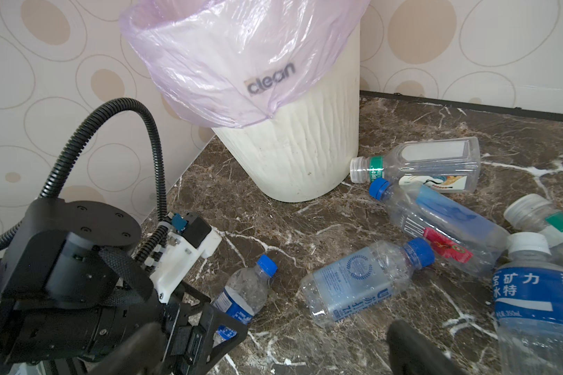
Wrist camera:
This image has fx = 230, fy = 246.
<question>Left/right offset of the blue-capped bottle @ [241, 299] with respect to the end effector?</question>
<answer>0.041 m to the left</answer>
<question>From where this photo was taken, how far away is the blue-capped bottle @ [241, 299]?</question>
<answer>0.307 m</answer>
